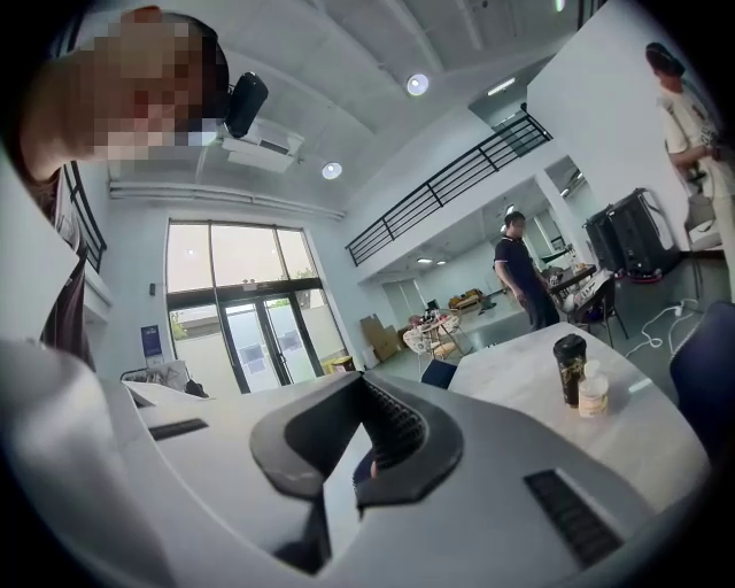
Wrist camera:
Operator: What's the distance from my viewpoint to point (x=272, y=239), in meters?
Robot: It's about 4.14m away.
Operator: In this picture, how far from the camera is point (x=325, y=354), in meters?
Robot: About 3.97m from the camera.
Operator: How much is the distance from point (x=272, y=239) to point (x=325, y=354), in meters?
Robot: Just about 3.24m.
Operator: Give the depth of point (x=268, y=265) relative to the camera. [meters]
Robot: 3.79m, roughly.
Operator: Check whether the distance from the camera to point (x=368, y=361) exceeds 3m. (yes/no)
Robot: yes
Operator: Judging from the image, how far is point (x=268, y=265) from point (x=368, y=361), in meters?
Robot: It's about 3.44m.
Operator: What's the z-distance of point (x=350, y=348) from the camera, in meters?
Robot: That's 4.34m.
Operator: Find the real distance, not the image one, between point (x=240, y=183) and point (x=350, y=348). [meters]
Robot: Close to 5.08m.
